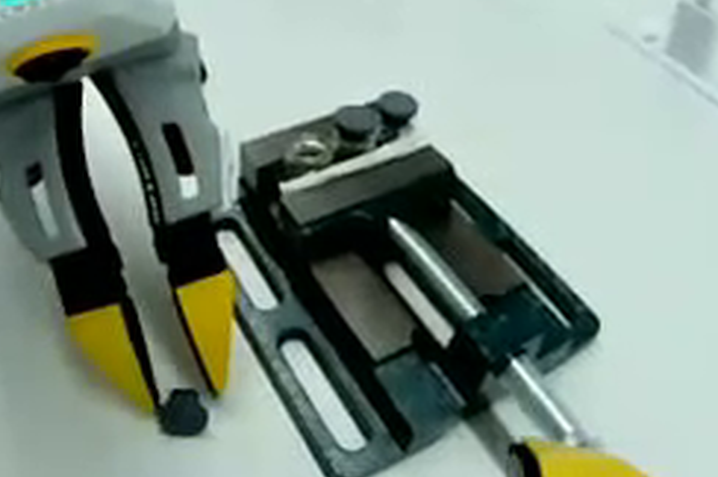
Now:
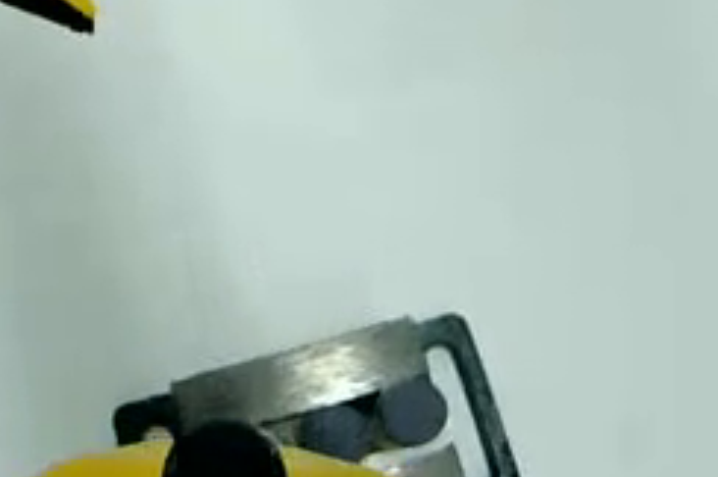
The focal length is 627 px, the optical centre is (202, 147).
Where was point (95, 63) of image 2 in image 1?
hidden
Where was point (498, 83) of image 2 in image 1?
[402, 42]
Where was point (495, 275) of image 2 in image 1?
[428, 120]
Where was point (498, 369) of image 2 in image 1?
[449, 161]
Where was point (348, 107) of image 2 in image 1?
[307, 62]
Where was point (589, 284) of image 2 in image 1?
[495, 118]
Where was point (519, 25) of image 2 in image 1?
[409, 17]
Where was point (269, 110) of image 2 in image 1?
[255, 69]
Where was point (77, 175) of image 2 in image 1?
hidden
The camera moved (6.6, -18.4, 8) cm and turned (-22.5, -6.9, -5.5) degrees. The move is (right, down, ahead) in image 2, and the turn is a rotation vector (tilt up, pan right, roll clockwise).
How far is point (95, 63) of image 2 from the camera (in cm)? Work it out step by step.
Same point in image 1: hidden, so can't triangulate
Depth by eye ≈ 30.6 cm
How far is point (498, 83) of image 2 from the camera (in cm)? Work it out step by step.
Same point in image 1: (402, 42)
Lens distortion: too large to triangulate
Depth by eye ≈ 27.2 cm
